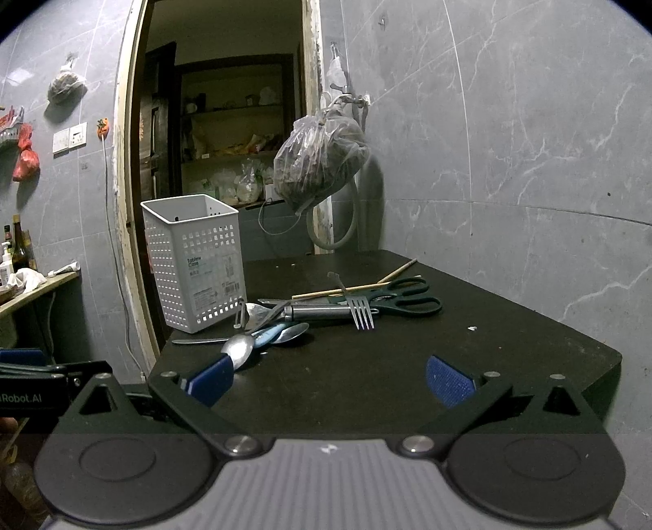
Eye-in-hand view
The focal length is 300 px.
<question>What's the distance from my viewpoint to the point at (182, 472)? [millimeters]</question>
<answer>42 millimeters</answer>
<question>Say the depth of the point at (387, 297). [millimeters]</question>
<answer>397 millimeters</answer>
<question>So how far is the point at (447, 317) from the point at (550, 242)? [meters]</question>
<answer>0.173 meters</answer>
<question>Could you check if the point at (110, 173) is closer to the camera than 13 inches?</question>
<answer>no</answer>
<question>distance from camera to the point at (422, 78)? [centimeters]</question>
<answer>50.9 centimeters</answer>
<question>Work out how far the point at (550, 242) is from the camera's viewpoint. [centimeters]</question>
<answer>31.1 centimeters</answer>
